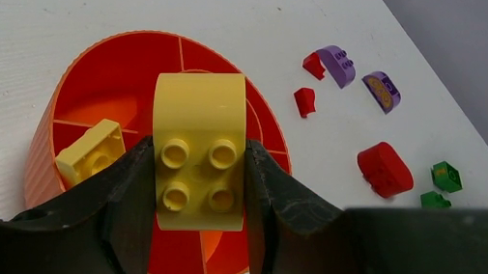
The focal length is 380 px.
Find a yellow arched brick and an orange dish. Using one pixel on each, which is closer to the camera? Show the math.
Yellow arched brick: at (200, 110), depth ≈ 13.4 cm
Orange dish: at (42, 162), depth ≈ 17.7 cm
Depths: 13.4 < 17.7
Answer: yellow arched brick
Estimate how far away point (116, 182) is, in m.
0.096
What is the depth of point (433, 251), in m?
0.031
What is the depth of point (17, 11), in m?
0.300
